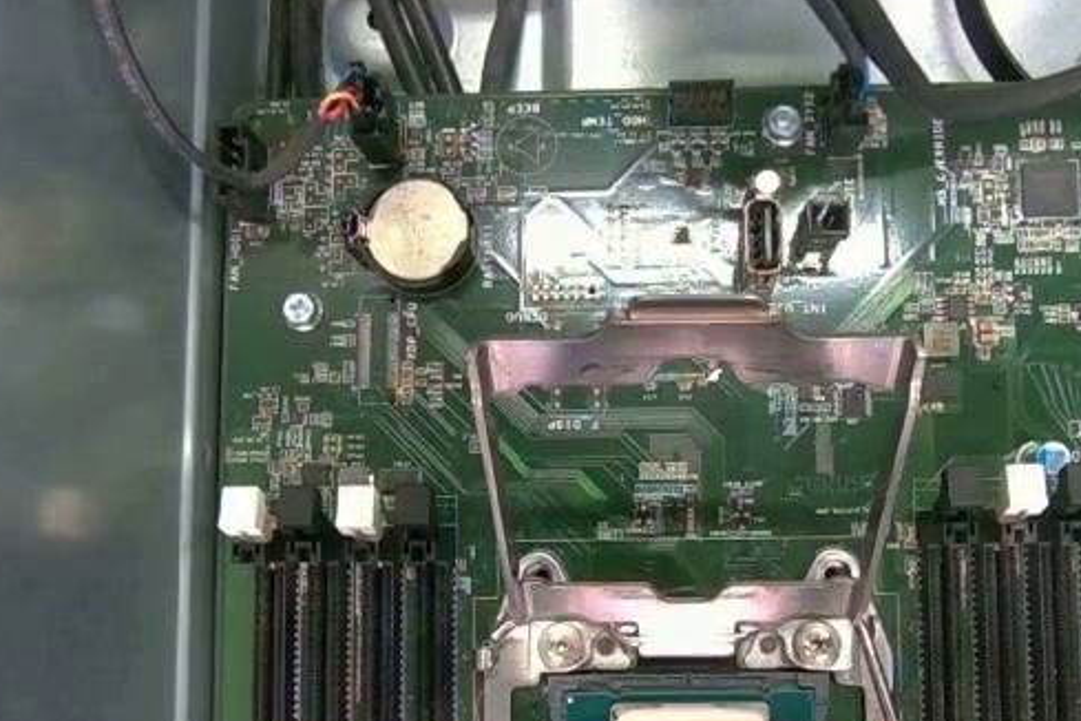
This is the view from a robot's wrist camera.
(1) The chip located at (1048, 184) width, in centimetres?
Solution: 1.2 cm.
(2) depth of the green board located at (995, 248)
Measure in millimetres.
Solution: 170 mm.
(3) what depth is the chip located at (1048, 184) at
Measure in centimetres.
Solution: 17.0 cm.
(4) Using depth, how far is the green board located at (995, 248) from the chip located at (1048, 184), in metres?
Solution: 0.017 m.
